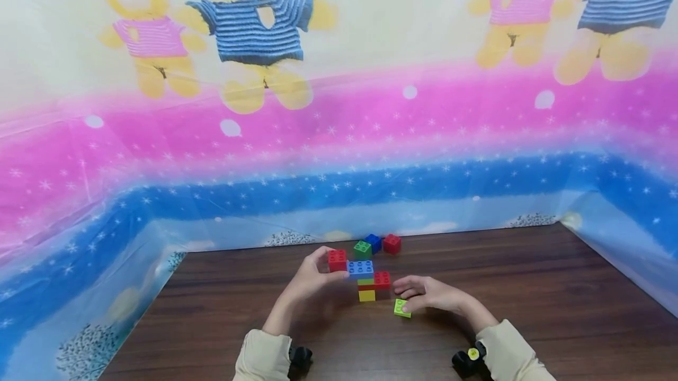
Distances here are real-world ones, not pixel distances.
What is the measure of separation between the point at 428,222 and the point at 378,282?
0.25m

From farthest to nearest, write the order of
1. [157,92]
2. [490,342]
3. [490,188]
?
[490,188]
[157,92]
[490,342]

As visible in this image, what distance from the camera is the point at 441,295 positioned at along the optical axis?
45.5cm

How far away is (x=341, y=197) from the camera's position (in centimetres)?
63.3

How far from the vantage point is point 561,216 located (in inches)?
27.00

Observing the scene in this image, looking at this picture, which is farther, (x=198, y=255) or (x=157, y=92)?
(x=198, y=255)

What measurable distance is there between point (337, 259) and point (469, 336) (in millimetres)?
280

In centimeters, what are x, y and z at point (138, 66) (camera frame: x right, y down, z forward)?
(-35.8, -24.3, 46.3)

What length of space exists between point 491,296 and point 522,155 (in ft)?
1.13

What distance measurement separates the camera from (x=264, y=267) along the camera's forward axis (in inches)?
25.15

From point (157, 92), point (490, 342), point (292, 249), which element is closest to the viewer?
point (490, 342)

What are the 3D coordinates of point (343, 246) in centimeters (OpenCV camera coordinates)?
(0.0, 15.8, 69.9)

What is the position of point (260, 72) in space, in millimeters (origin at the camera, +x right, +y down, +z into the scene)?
(-148, -239, 474)

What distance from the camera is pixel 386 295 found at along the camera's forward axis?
1.796ft

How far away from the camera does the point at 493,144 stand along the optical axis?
579 mm

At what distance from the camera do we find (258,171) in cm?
58.4

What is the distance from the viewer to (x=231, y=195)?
2.001 ft

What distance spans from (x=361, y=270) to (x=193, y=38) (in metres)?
0.53

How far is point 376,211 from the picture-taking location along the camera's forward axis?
657 millimetres

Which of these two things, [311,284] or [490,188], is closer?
[311,284]

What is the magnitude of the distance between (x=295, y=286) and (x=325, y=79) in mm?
411

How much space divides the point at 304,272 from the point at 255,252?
0.954 feet

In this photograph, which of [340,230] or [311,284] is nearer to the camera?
[311,284]
